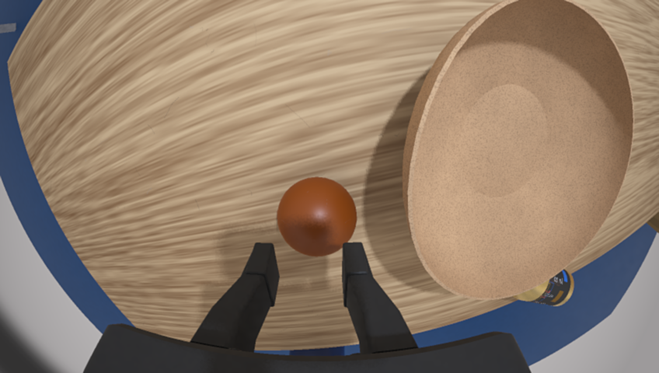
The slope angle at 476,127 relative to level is 0 deg.
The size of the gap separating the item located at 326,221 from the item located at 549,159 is 35 millimetres.
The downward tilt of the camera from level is 64 deg.
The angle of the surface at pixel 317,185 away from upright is 10 deg.
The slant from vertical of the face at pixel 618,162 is 6 deg.
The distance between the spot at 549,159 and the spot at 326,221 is 217 millimetres.
